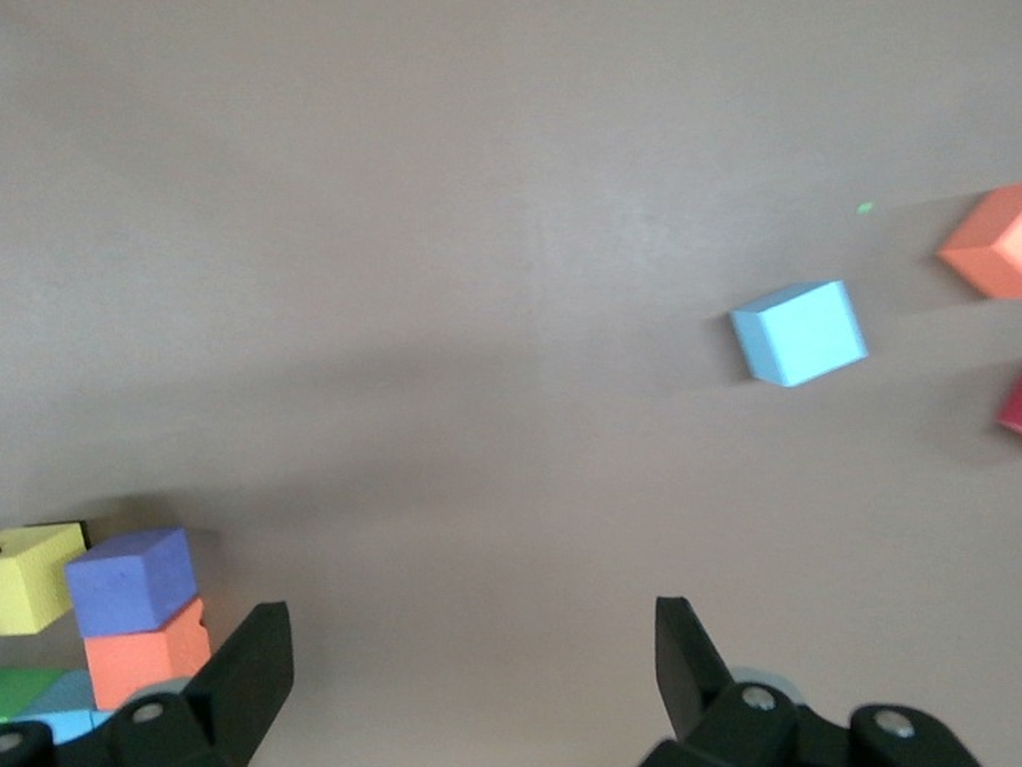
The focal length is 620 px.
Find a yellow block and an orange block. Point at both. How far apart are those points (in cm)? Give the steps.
Yellow block: pixel (37, 574), depth ≈ 46.7 cm
Orange block: pixel (144, 659), depth ≈ 46.1 cm
Offset in the image plane ≈ 10.5 cm
Depth offset = 46.7 - 46.1 = 0.6 cm
Total distance = sqrt(offset in the image plane^2 + depth offset^2) = sqrt(10.5^2 + 0.6^2) = 10.5 cm
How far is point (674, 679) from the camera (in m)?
0.133
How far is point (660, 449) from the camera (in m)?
0.503
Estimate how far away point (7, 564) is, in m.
0.454
